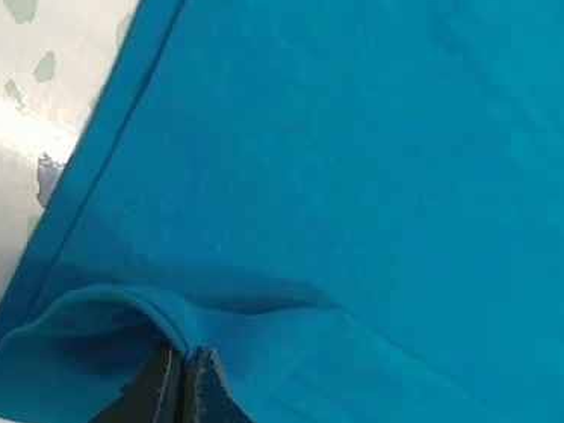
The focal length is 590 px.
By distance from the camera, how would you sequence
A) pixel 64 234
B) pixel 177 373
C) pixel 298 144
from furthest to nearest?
1. pixel 298 144
2. pixel 64 234
3. pixel 177 373

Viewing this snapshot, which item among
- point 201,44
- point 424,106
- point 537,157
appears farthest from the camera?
point 537,157

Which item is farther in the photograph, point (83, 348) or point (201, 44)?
point (201, 44)

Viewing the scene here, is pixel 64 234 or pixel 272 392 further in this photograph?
pixel 272 392

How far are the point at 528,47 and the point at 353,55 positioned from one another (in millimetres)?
115

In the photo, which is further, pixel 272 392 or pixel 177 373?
pixel 272 392

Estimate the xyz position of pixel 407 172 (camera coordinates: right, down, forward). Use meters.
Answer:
(0.055, -0.016, 0.269)

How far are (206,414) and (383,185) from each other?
0.597 feet

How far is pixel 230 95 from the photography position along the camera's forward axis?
21.3 centimetres

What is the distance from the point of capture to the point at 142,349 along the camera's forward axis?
0.188m

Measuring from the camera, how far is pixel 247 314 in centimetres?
22.6

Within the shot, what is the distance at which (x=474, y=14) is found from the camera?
283 mm

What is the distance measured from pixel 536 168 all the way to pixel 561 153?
0.078 ft

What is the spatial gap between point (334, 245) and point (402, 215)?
4.0cm

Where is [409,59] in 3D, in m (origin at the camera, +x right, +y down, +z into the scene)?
(0.053, -0.064, 0.263)

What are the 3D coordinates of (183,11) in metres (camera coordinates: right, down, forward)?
(-0.033, -0.066, 0.198)

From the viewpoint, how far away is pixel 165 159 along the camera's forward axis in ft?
0.655

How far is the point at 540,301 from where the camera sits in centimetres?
34.3

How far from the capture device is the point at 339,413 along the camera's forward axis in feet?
0.864

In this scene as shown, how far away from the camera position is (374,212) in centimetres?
26.0

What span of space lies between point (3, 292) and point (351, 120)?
0.489 feet

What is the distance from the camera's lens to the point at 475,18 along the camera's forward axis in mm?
285

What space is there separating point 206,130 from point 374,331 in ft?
0.400
